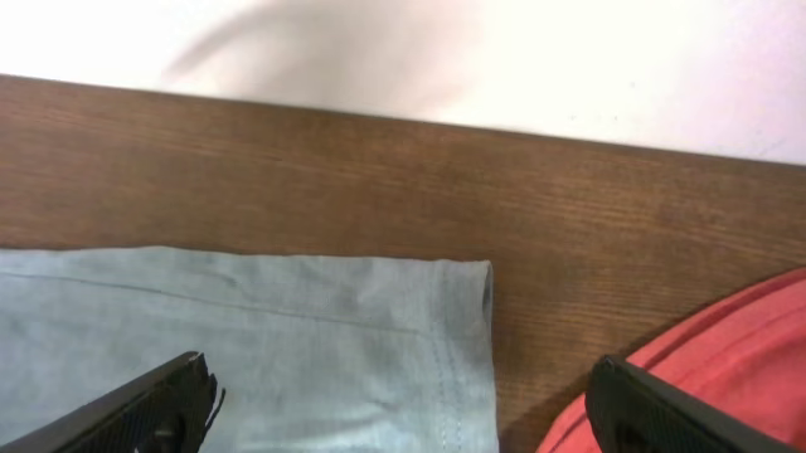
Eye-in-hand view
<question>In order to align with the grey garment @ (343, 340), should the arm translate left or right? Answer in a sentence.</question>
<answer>Relative to the gripper, the grey garment is on the left.</answer>
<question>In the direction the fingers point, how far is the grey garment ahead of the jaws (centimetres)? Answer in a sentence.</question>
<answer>Along the tool axis, the grey garment sits beyond the tool tip by 6.0 centimetres.</answer>
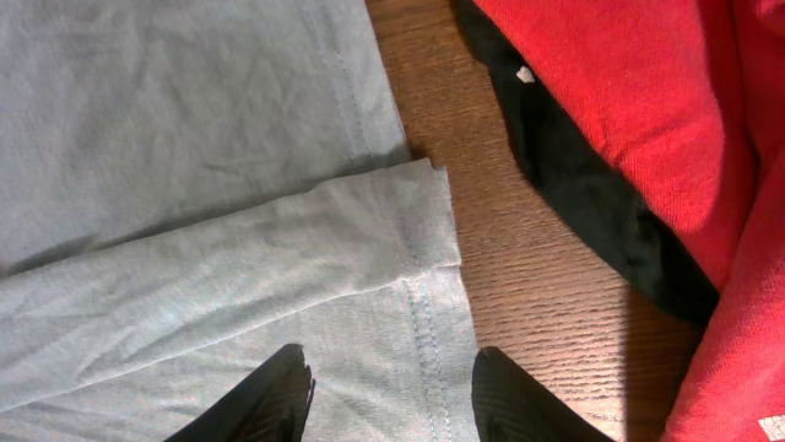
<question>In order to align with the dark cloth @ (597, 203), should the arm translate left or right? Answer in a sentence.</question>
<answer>Relative to the gripper, the dark cloth @ (597, 203) is on the right.</answer>
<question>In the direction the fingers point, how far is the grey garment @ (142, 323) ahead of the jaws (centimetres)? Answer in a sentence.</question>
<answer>Along the tool axis, the grey garment @ (142, 323) sits beyond the tool tip by 5.6 centimetres.</answer>
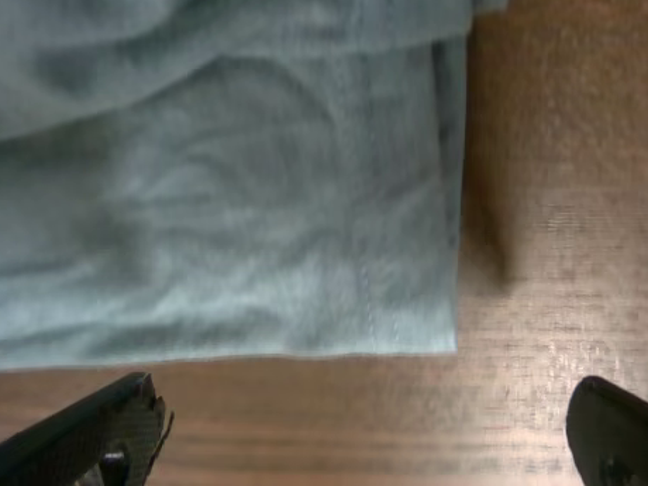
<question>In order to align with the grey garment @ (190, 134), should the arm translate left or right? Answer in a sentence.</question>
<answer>Relative to the gripper, the grey garment is on the left.</answer>
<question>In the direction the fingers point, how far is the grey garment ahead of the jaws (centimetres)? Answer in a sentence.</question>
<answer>Along the tool axis, the grey garment sits beyond the tool tip by 3.5 centimetres.</answer>
